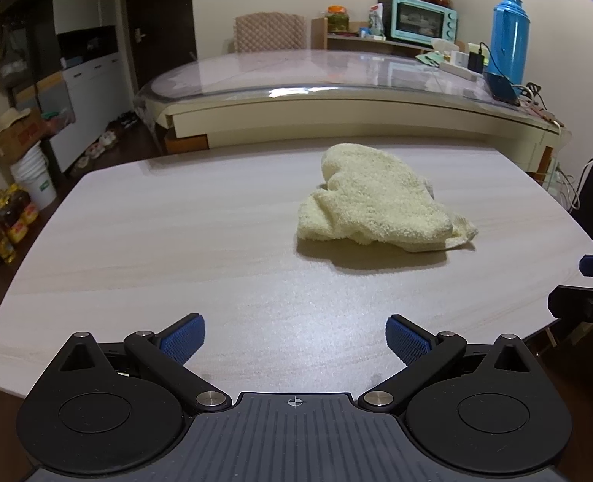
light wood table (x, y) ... <179, 239>
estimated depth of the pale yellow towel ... 9.1 inches
